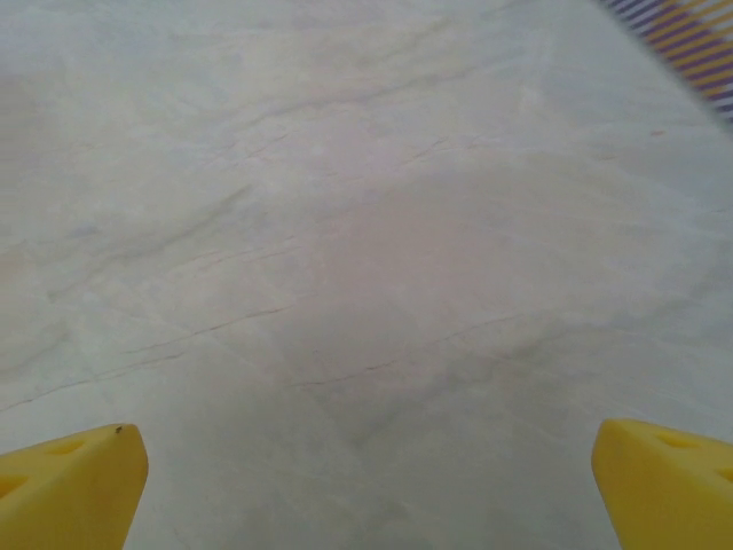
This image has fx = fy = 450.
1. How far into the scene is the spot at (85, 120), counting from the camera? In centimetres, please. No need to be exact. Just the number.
25
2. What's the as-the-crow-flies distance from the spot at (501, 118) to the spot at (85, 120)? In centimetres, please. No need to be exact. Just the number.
23
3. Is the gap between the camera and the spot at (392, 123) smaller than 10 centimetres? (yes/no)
No.
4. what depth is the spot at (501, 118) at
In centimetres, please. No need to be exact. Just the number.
24
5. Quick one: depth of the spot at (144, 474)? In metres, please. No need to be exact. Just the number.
0.09
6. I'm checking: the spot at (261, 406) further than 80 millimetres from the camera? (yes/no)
Yes.
